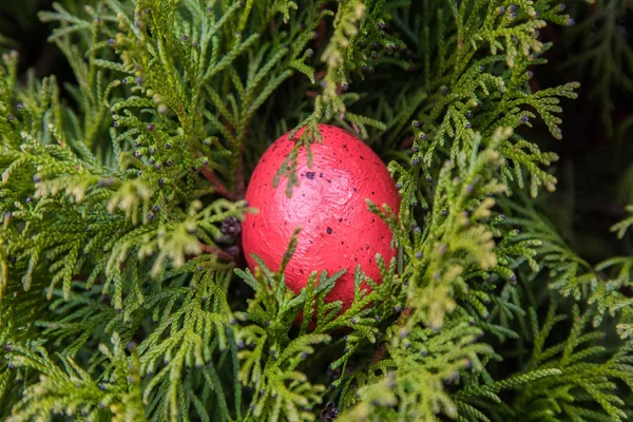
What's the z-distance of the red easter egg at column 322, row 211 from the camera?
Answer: Roughly 25.4 centimeters
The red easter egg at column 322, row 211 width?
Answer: Roughly 4.5 centimeters
